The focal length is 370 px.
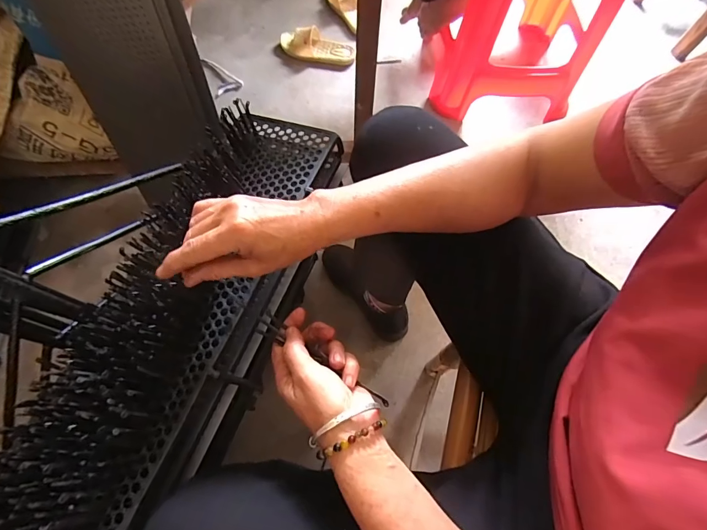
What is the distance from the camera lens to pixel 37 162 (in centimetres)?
85.2

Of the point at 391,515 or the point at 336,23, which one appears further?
the point at 336,23

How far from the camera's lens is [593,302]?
399mm

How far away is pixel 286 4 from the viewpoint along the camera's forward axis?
125.3 centimetres

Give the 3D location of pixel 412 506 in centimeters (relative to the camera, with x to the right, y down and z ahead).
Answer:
(4.3, 17.8, 27.5)

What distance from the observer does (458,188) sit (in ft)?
1.11

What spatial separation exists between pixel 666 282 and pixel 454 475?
270 mm

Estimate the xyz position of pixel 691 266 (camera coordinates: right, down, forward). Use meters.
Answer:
(0.201, 0.001, 0.223)

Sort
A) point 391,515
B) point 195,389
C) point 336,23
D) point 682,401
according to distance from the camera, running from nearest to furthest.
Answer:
point 682,401 → point 391,515 → point 195,389 → point 336,23

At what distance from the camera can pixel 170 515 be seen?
283 millimetres

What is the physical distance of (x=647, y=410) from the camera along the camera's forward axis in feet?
0.76

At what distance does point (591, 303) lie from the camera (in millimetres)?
398

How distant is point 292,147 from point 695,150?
0.38 m

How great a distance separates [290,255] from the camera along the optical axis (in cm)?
31.6

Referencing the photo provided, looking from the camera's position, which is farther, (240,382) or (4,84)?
(4,84)

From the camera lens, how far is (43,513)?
0.28m

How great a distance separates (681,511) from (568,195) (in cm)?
23.1

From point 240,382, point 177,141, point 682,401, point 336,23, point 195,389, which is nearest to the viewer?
point 682,401

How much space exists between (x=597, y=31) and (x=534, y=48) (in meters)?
0.36

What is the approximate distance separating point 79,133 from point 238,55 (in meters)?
0.59

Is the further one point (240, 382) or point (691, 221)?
point (240, 382)

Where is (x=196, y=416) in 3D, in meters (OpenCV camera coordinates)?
(-0.155, 0.149, 0.367)

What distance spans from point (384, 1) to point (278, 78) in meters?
0.56
